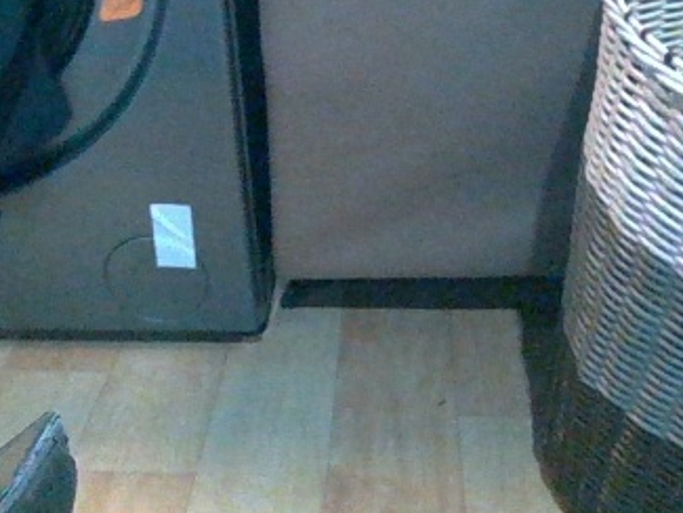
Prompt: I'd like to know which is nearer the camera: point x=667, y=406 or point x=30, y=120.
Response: point x=667, y=406

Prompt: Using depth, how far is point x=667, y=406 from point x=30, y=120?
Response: 60.5 cm

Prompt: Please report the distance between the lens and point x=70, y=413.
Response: 87.7 cm

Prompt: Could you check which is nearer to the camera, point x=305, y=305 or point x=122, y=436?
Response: point x=122, y=436

